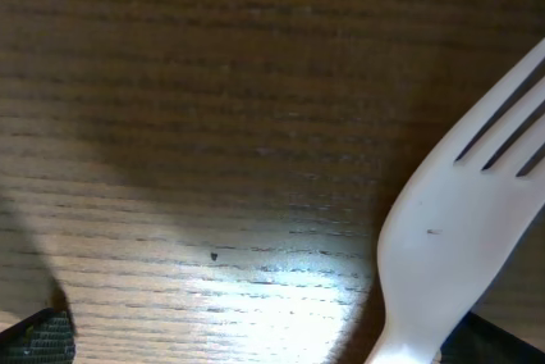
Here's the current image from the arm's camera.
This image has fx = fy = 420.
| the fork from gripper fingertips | 55 mm |
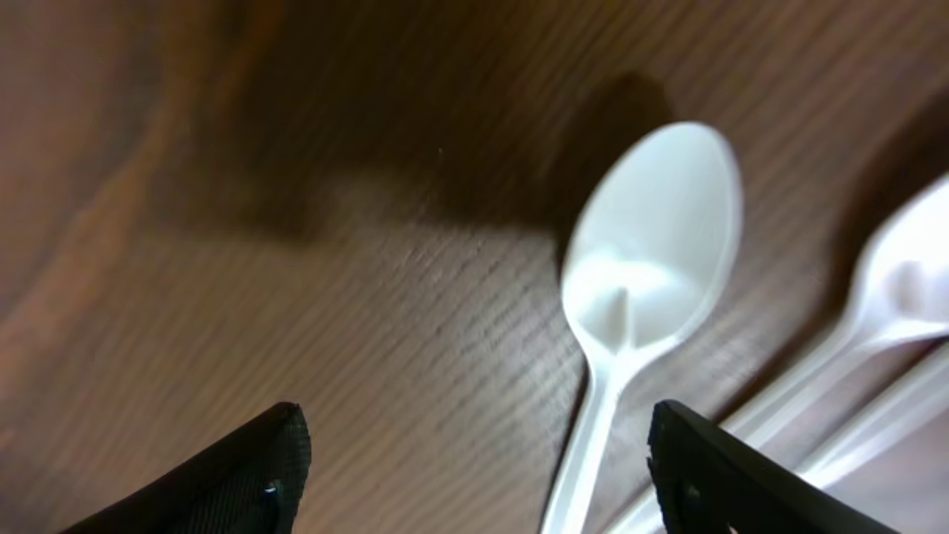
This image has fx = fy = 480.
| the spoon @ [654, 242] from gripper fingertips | 68 mm |
